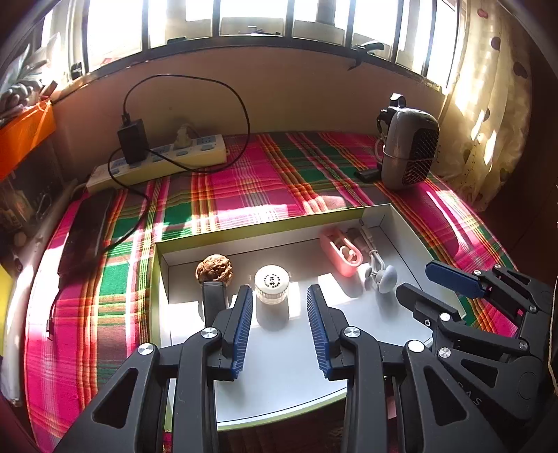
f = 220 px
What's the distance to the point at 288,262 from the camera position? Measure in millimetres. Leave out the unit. 198
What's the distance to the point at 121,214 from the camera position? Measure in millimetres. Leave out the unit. 236
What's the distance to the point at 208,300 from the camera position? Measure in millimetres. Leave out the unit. 141
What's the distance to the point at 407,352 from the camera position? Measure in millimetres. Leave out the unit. 61
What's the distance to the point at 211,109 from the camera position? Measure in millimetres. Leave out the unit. 359
